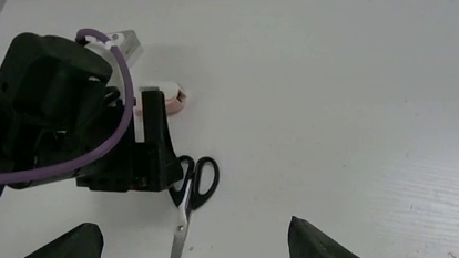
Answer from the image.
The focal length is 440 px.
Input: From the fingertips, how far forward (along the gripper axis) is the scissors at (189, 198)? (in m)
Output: 0.218 metres
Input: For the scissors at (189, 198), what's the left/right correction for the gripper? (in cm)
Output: 1.7 centimetres to the left
